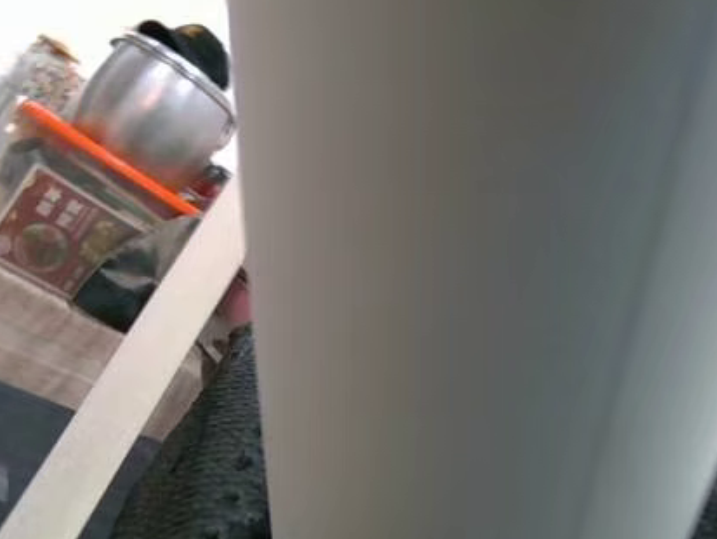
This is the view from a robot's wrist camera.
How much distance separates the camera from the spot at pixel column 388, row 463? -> About 6.1 centimeters
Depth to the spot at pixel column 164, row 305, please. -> About 40.1 centimeters
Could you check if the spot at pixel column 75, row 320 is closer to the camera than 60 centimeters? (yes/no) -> No
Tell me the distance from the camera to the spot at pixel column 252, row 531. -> About 6.9 centimeters
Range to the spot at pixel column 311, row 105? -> About 5.4 centimeters
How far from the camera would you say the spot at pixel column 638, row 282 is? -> About 5.4 centimeters
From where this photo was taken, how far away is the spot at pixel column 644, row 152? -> About 5.0 centimeters
